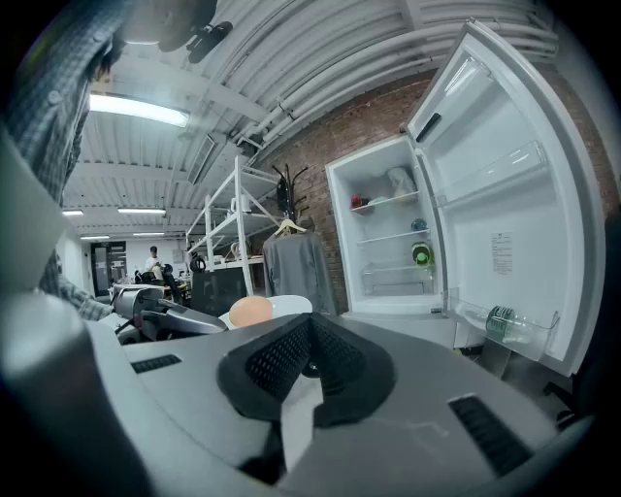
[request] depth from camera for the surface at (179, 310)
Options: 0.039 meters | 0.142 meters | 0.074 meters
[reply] 0.142 meters
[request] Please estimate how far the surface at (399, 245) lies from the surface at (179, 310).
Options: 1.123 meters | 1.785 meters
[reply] 1.123 meters
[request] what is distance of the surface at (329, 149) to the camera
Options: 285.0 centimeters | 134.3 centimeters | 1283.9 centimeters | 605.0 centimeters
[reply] 134.3 centimeters
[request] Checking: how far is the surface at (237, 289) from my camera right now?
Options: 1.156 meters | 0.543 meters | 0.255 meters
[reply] 1.156 meters
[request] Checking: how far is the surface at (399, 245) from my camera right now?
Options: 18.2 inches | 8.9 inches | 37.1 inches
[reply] 37.1 inches
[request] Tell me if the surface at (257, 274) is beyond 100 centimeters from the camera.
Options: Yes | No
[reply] Yes
